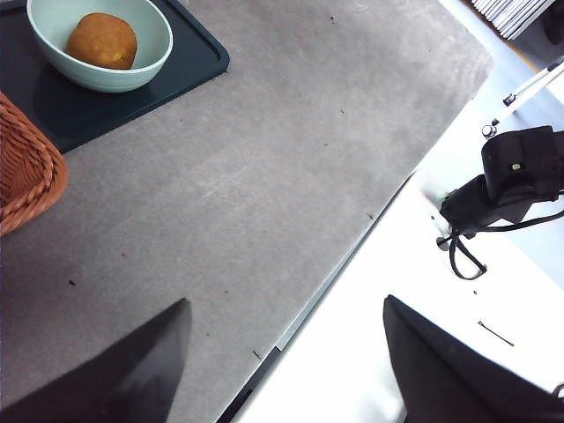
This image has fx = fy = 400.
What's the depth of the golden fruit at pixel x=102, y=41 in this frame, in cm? approx. 36.3 centimeters
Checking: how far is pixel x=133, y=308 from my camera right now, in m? approx. 0.319 meters
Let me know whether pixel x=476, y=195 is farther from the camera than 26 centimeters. yes
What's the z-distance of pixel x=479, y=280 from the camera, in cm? approx. 51.4 centimeters
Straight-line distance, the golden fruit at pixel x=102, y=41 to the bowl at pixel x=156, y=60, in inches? approx. 1.9 inches
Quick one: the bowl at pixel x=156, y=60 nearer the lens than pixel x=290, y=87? yes
